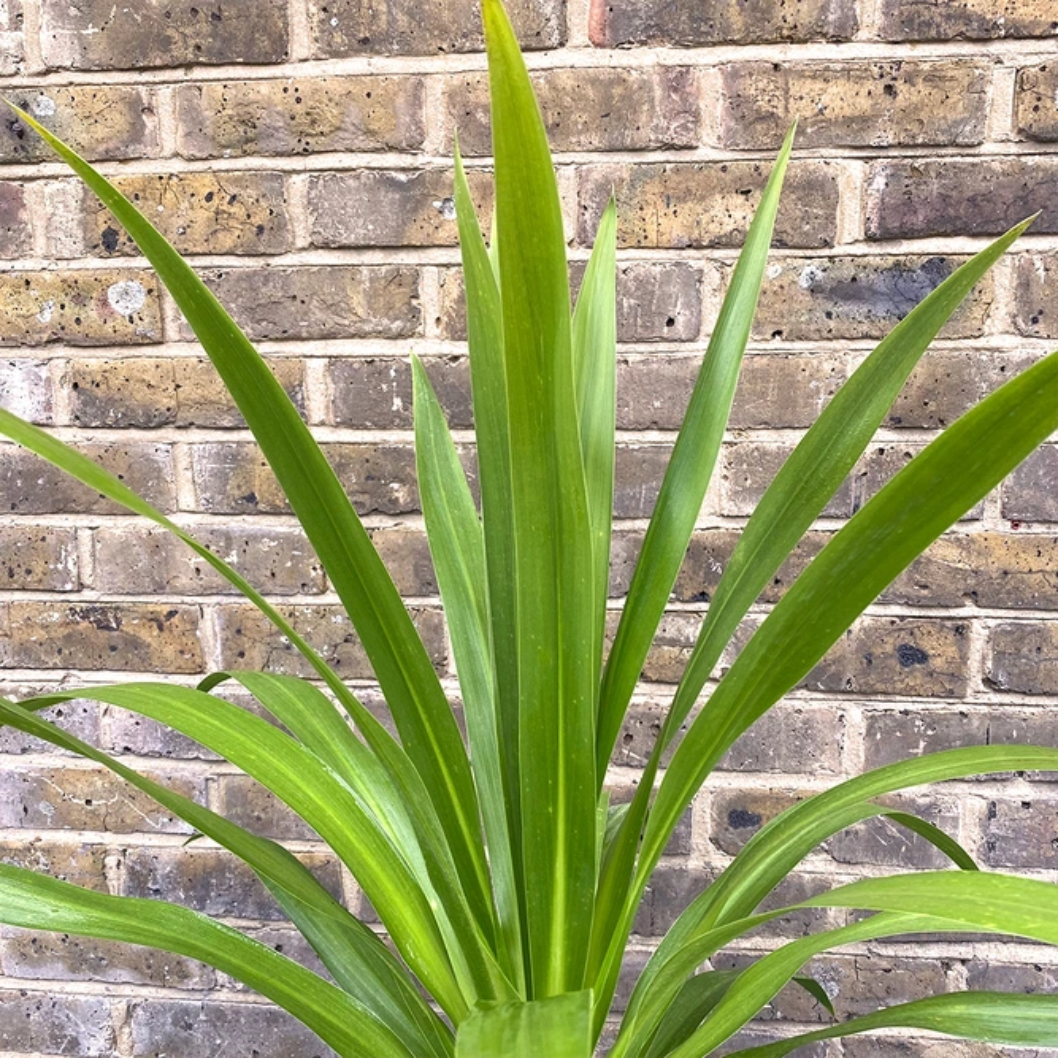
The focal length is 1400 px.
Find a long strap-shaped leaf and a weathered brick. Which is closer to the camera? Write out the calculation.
Long strap-shaped leaf: pixel (329, 536), depth ≈ 80.8 cm
Weathered brick: pixel (854, 103), depth ≈ 114.3 cm
Comparison: 80.8 < 114.3
Closer: long strap-shaped leaf
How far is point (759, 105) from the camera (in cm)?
115.3
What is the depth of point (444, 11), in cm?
115.3
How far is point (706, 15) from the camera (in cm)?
113.8
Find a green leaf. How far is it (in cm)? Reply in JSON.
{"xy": [494, 492], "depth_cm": 87.6}
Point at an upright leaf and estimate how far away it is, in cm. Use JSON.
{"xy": [687, 467], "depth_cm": 90.7}
